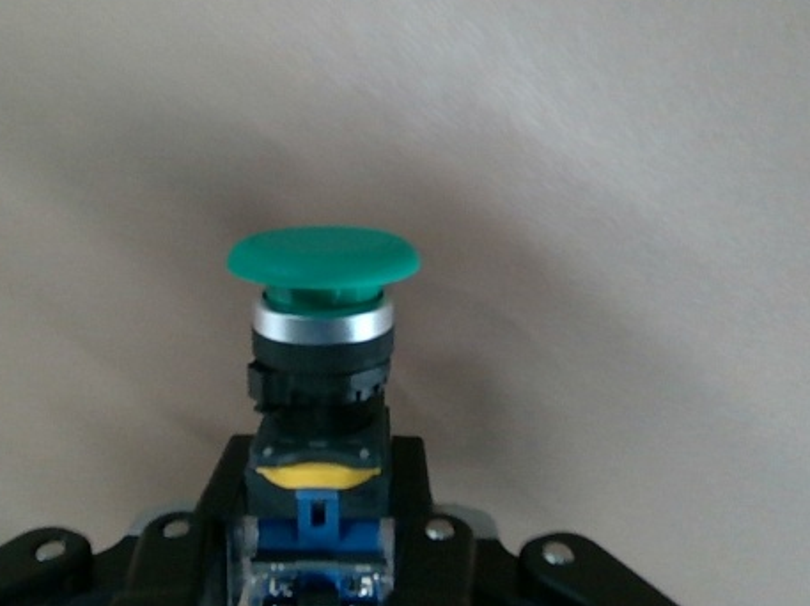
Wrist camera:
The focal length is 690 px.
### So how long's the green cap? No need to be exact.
The longest side of the green cap is approximately 4 cm.

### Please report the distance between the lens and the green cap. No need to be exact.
The estimated depth of the green cap from the camera is 13 cm.

